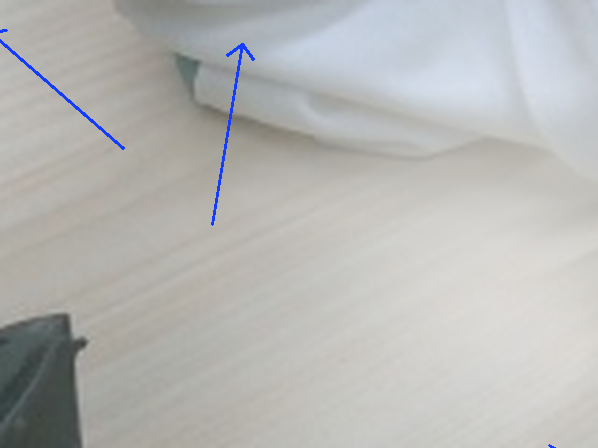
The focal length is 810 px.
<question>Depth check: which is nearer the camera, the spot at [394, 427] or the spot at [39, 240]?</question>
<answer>The spot at [394, 427]</answer>
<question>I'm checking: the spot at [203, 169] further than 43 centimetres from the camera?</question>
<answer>No</answer>
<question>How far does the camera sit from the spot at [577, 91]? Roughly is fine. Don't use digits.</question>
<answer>Seventeen centimetres</answer>
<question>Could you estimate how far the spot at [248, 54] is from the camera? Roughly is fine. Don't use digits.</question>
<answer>Twenty centimetres</answer>
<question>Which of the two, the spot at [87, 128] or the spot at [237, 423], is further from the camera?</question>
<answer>The spot at [87, 128]</answer>
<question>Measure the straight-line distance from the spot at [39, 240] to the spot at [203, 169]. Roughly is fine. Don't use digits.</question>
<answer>Four centimetres</answer>
